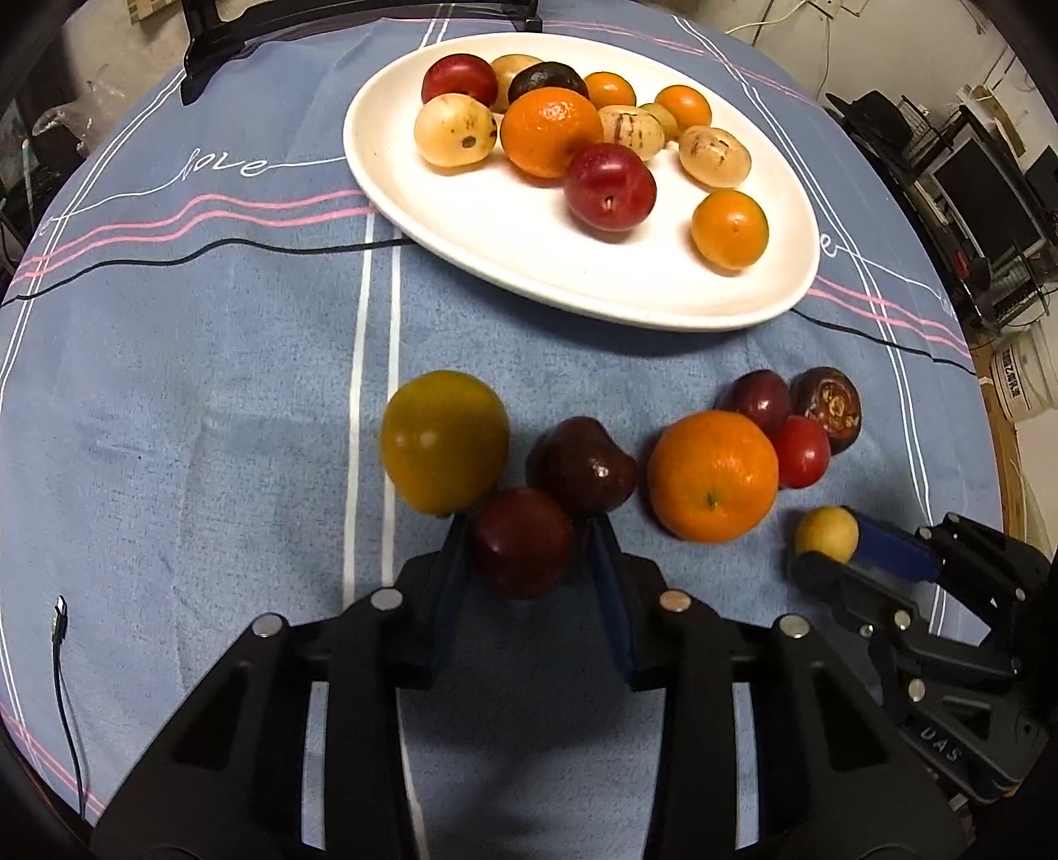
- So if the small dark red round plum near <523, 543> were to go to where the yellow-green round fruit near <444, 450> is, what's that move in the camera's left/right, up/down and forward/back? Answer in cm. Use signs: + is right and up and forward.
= (-2.0, 2.4, 0.0)
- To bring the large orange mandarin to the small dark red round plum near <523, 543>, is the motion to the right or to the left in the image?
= left
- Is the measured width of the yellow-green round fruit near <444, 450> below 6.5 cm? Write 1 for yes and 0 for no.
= 1
